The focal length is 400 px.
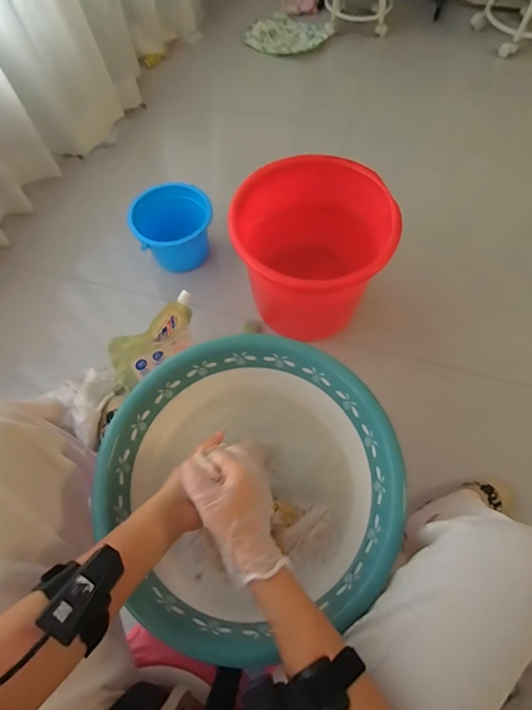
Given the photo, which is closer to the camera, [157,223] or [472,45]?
[157,223]

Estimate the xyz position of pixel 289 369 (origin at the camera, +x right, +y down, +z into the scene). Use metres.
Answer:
(0.034, 0.022, 0.585)

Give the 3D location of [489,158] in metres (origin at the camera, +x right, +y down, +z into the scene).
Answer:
(0.960, -0.841, 1.719)

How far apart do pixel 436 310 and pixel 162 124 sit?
56.11 inches

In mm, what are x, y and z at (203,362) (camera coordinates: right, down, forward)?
(-88, 10, 561)

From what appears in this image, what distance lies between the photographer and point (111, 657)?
44.0 cm

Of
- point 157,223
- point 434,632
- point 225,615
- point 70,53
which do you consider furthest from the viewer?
point 70,53

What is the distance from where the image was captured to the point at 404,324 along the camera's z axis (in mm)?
1901

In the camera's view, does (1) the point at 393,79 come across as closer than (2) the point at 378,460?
No

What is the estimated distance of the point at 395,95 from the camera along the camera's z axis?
5.550ft

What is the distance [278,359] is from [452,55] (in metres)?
1.78

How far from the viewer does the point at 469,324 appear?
5.621 ft

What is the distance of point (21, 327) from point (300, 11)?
1.67 metres

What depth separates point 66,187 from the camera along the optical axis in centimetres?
118.0

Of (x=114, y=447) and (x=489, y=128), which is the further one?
(x=489, y=128)

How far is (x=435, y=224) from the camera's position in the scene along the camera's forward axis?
185.9cm

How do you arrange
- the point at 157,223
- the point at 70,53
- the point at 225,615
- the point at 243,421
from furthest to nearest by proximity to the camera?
the point at 70,53
the point at 157,223
the point at 243,421
the point at 225,615

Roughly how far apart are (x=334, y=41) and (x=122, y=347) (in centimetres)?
158.8

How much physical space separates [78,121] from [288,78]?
86.2cm

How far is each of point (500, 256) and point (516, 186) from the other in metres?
0.29

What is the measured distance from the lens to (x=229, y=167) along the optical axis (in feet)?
5.84

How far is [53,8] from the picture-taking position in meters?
1.06

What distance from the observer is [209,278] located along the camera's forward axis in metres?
1.14
